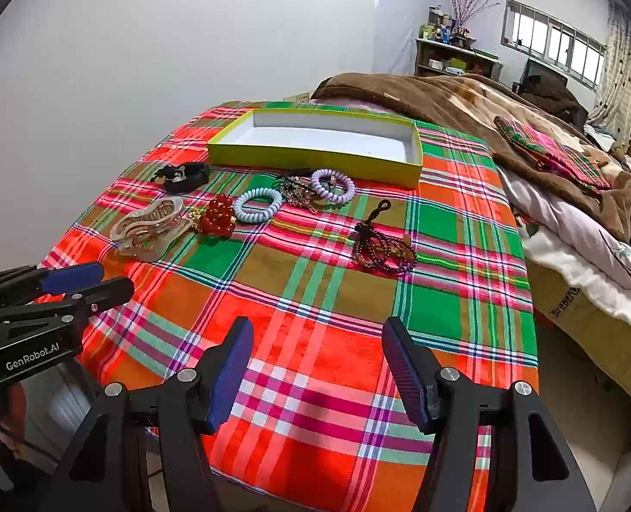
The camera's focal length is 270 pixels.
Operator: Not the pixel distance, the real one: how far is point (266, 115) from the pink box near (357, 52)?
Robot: I'd need a view that shows the pink box, and this one doesn't.
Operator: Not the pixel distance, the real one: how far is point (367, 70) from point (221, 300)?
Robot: 1868 millimeters.
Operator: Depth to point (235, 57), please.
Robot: 860 millimeters.
